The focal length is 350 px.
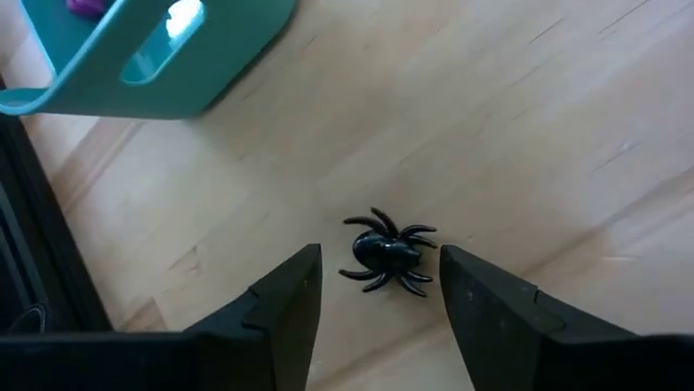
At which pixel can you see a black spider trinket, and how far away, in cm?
(387, 252), 11.6 cm

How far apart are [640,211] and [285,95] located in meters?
0.119

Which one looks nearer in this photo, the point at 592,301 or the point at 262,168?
the point at 592,301

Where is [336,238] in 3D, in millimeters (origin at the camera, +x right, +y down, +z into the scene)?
(-5, 14, 128)

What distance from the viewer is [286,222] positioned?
136mm

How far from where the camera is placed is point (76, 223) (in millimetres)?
184

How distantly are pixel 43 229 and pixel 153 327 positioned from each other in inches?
3.20

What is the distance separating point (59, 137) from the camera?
189mm

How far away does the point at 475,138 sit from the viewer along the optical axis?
10.9cm

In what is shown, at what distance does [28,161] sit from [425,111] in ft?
0.710

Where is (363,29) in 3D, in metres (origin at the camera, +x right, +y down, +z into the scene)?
(0.005, -0.059, 0.123)

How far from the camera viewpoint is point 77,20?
0.150m

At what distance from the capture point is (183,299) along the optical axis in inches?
6.16

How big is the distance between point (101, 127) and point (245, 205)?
0.098 metres

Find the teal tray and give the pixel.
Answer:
(163, 54)

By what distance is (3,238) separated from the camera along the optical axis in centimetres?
17.8

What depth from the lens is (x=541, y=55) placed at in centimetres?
10.2

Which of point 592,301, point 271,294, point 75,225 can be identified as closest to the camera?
point 271,294

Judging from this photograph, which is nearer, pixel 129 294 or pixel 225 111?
pixel 225 111
